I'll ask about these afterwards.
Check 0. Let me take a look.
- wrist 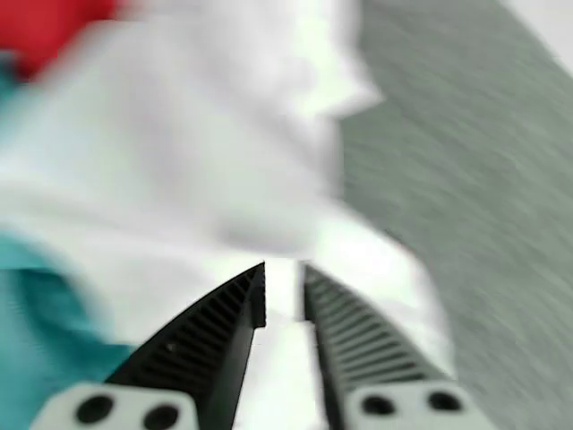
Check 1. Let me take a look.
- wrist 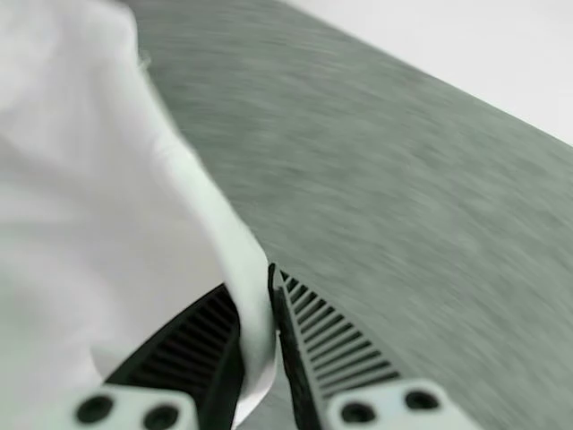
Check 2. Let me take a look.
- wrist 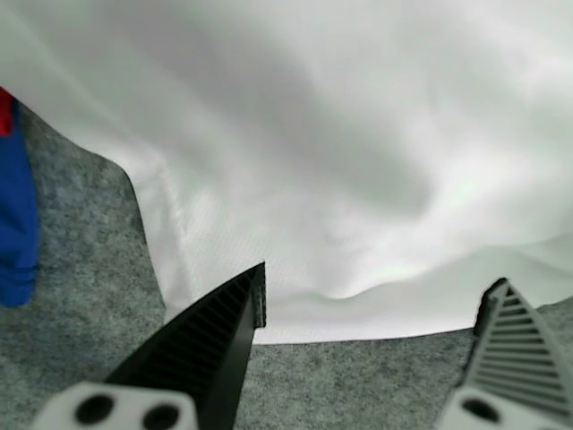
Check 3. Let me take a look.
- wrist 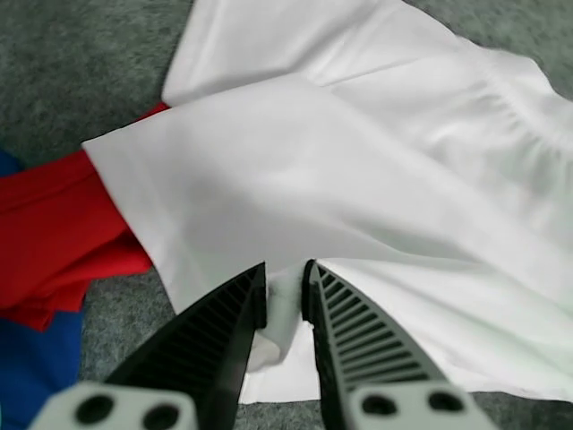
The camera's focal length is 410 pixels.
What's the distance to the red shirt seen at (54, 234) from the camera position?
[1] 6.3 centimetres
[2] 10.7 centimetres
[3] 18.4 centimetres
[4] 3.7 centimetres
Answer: 3
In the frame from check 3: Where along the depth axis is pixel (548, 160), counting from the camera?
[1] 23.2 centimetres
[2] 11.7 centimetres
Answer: 1
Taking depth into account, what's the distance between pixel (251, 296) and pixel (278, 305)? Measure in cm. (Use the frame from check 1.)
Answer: 0.9 centimetres
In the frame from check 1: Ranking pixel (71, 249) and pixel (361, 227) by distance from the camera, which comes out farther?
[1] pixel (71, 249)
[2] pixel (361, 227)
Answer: 2
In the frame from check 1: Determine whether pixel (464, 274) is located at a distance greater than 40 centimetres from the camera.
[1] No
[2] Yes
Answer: 1
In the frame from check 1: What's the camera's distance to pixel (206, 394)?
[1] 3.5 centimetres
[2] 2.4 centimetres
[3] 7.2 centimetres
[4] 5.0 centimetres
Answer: 3
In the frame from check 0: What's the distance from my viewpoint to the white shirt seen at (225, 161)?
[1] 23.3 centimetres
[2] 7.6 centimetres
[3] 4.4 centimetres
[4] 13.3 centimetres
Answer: 1
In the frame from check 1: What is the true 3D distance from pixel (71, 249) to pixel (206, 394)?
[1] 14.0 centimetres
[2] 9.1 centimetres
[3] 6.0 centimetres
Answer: 1
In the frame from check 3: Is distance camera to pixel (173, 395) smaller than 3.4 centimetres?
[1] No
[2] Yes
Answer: 1
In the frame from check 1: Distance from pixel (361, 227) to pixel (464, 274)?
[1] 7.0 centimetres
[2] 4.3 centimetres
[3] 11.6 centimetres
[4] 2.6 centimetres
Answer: 1
